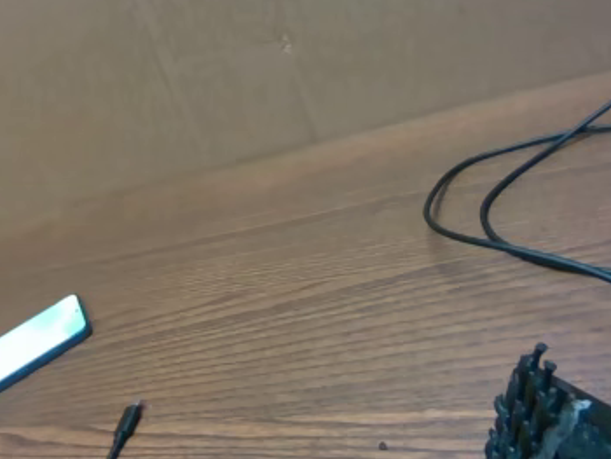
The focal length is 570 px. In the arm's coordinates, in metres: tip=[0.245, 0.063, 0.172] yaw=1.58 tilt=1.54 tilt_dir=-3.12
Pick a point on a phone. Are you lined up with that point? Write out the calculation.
Phone: at (28, 346)
Spot straight below the gripper: below the picture
Error right in the picture ≈ -0.264 m
Error up in the picture ≈ 0.305 m
Picture right, in the arm's axes = (cos(yaw), sin(yaw)) = (cos(1.58), sin(1.58)) = (-0.009, 1.000)
Picture up, in the arm's axes = (-sin(yaw), cos(yaw)) = (-1.000, -0.009)
Move = error right × picture right + error up × picture up = -0.264 × (-0.009, 1.000) + 0.305 × (-1.000, -0.009) = (-0.303, -0.267) m
Goal = tip + move = (0.245, 0.063) + (-0.303, -0.267) = (-0.058, -0.204) m
Length of the move = √((-0.303)² + (-0.267)²) = 0.404 m
Lined up (within 0.02 m)? 0.404 ≥ 0.02, so no
